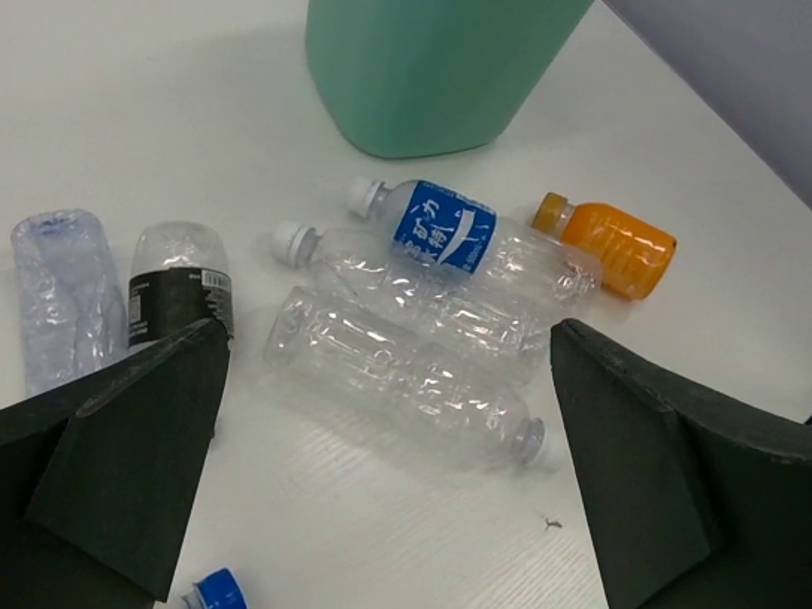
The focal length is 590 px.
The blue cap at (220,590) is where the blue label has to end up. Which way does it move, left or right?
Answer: Left
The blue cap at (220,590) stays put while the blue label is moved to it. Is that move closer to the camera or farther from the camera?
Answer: Closer
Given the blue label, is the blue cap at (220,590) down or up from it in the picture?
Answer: Down
